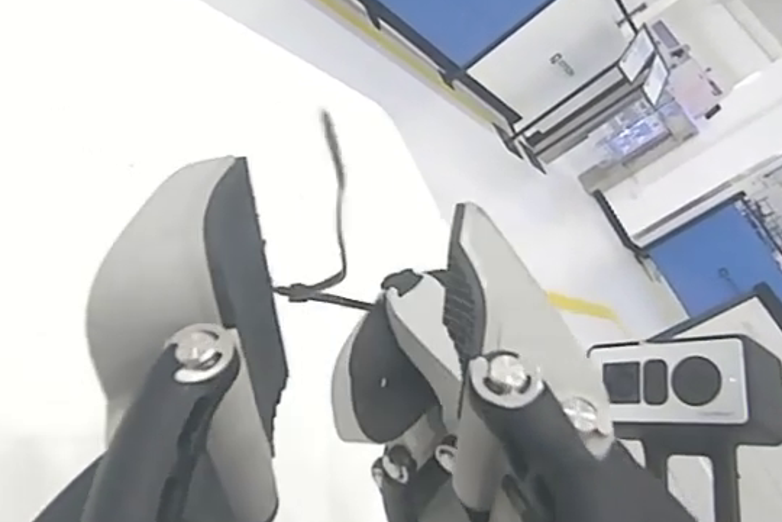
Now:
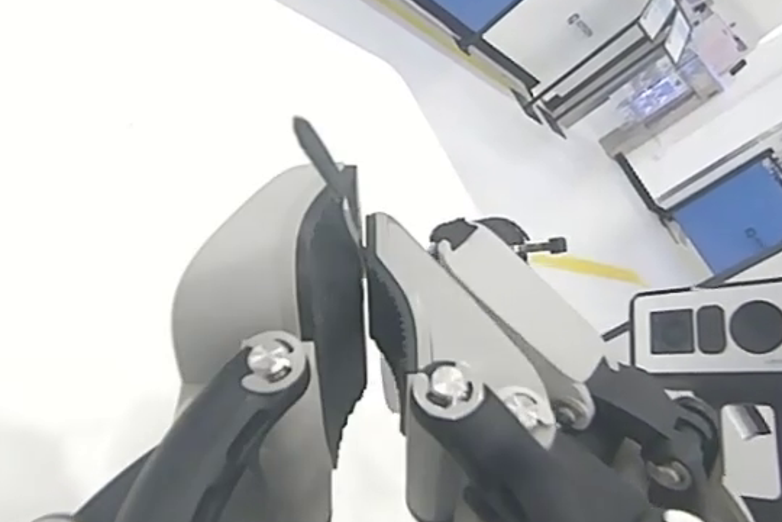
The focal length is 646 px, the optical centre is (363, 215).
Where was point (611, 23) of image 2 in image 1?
[592, 64]
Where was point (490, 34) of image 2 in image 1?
[474, 69]
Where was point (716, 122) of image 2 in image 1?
[691, 164]
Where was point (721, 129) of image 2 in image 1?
[696, 171]
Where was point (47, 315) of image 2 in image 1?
[52, 357]
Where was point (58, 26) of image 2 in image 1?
[68, 70]
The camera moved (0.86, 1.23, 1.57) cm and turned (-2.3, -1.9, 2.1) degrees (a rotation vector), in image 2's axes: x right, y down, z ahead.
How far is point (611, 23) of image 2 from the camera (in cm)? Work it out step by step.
Same point in image 1: (592, 64)
Lens distortion: small
Corrected for the turn = (592, 64) rotated by (2.3, 1.9, -2.1) degrees = (613, 25)
Parallax in x = 613 - 611 = 2 px, too small to triangulate
Depth by eye ≈ 366.4 cm
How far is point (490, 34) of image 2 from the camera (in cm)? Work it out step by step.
Same point in image 1: (474, 69)
Lens distortion: small
Corrected for the turn = (474, 69) rotated by (2.3, 1.9, -2.1) degrees = (491, 36)
Parallax in y = 36 - 34 = 2 px, too small to triangulate
Depth by eye ≈ 350.3 cm
